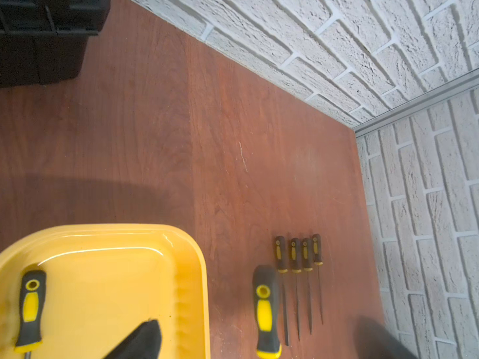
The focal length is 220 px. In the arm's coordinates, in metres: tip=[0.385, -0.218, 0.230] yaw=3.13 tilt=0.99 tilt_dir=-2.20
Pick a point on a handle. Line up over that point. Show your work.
Handle: pixel (33, 280)
Going straight down, the gripper lands at: (133, 293)
Error right in the image: about -0.084 m
Error up in the image: about 0.016 m
Image right, in the arm's axes = (cos(yaw), sin(yaw)) = (cos(3.13), sin(3.13)) = (-1.000, 0.012)
Image up, in the arm's axes = (-sin(yaw), cos(yaw)) = (-0.012, -1.000)
Move = error right * image right + error up * image up = -0.084 * (-1.000, 0.012) + 0.016 * (-0.012, -1.000) = (0.084, -0.017) m
Target = tip + move = (0.385, -0.218) + (0.084, -0.017) = (0.469, -0.235) m
Distance to move = sqrt(0.084^2 + (-0.017)^2) = 0.086 m
Lined up already (within 0.02 m)? 0.086 >= 0.02, so no
